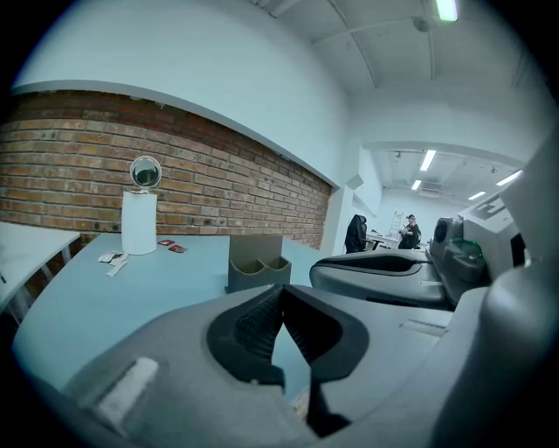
(1) How much depth separates the surface at (323,269) from the surface at (189,163)?
Solution: 474 mm
(2) How much depth separates the surface at (341,134) from the surface at (367,248)?
Solution: 972 mm
(3) How much depth separates the surface at (332,307) from the surface at (370,184)?
Solution: 2837 mm
(4) How far away from the viewer does the surface at (196,290) sit?
Solution: 277 mm
(5) How far do you reckon the surface at (189,163) is from the surface at (196,290)?
Solution: 629 mm
(6) Between the surface at (323,269) and the surface at (332,307), how far is it?
Solution: 41 mm
(7) Measure how far the surface at (370,184) and the surface at (341,134) are from each other.
Solution: 2159 mm
